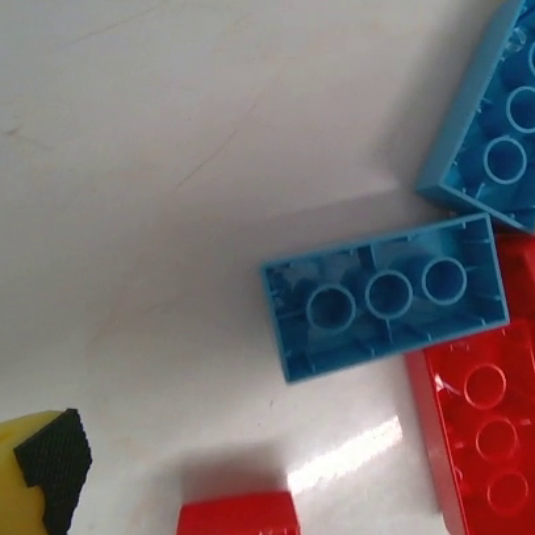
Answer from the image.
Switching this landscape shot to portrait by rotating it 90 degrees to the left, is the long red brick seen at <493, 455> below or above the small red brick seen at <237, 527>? above
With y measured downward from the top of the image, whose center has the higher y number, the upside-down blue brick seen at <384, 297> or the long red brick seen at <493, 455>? the long red brick
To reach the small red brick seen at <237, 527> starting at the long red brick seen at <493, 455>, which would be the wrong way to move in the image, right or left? right
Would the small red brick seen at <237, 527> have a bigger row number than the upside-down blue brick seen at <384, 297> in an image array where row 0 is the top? yes
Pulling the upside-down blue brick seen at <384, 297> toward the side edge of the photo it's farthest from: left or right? left
